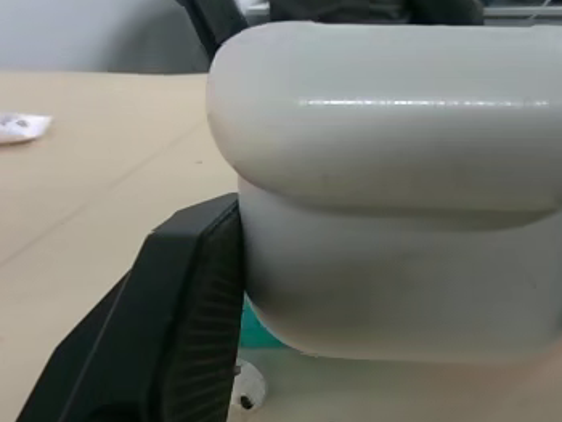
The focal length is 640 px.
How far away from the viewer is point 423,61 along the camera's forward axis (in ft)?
0.246

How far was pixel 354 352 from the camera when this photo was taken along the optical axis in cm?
9.4

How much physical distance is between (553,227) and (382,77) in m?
0.029

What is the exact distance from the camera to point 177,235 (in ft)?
0.268

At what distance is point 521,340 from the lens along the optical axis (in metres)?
0.087

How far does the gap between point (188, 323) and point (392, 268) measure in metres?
0.029

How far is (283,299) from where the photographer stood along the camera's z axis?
0.298ft

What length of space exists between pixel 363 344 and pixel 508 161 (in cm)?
3.6

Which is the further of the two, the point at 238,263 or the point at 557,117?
the point at 238,263

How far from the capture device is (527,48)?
74 mm

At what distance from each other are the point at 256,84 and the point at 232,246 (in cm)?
2.3

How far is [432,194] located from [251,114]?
24 mm

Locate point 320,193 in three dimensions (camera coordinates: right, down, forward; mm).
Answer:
(5, -2, 79)

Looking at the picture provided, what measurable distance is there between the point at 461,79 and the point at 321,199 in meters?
0.023

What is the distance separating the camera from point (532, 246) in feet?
0.261

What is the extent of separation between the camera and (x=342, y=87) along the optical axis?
2.95 inches

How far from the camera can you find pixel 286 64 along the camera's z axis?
0.256ft

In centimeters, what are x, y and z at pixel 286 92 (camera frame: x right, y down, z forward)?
(0.1, -1.4, 7.6)

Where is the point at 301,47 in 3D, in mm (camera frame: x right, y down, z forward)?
(3, -21, 80)
